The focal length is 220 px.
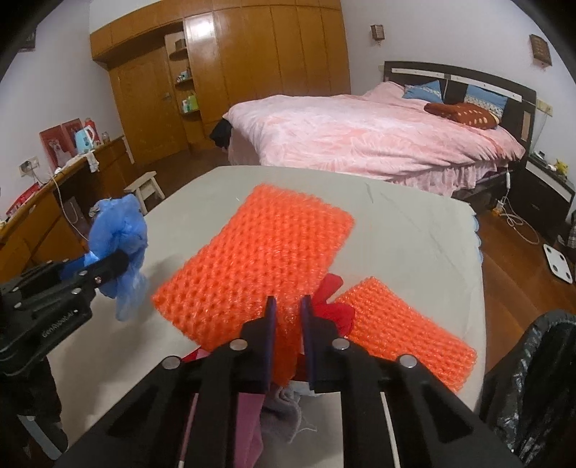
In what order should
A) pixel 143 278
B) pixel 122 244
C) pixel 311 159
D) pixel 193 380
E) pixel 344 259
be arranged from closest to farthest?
pixel 193 380 → pixel 122 244 → pixel 143 278 → pixel 344 259 → pixel 311 159

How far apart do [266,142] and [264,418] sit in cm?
66.9

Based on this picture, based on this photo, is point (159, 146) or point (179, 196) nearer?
point (179, 196)

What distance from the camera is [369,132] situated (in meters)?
0.606

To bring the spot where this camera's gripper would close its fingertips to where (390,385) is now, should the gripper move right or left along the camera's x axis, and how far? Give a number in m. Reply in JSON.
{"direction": "right", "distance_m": 0.036}

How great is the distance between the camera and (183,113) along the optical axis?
2.469m

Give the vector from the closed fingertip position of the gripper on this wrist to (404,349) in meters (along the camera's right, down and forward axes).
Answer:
(0.087, 0.042, 0.009)

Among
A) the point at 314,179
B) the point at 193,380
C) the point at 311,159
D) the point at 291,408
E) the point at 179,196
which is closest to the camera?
the point at 193,380

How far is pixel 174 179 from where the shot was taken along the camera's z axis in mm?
2119

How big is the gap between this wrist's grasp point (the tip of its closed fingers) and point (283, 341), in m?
0.024

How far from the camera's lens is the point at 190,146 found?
2872 mm

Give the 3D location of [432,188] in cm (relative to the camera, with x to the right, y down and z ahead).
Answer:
(55.5, -22.3, 70.4)

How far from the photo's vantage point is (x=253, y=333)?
89mm

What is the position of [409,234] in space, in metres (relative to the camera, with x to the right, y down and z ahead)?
(0.156, -0.014, 0.253)

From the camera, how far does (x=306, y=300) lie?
0.114 meters

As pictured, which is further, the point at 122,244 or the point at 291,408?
the point at 122,244

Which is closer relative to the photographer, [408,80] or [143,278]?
[143,278]

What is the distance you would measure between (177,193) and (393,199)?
0.441 meters

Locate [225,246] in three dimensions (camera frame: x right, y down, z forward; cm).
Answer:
(-4.3, 0.0, 14.8)

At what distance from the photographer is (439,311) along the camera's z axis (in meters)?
0.169

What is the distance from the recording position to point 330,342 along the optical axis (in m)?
0.081

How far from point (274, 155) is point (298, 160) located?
0.073m

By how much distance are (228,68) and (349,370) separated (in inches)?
128.78

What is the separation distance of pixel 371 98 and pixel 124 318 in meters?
2.454

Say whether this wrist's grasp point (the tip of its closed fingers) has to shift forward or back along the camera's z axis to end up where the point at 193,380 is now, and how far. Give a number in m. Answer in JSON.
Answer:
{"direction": "back", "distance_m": 0.066}

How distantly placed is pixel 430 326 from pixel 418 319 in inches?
0.51

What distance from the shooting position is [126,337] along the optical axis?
0.184 meters
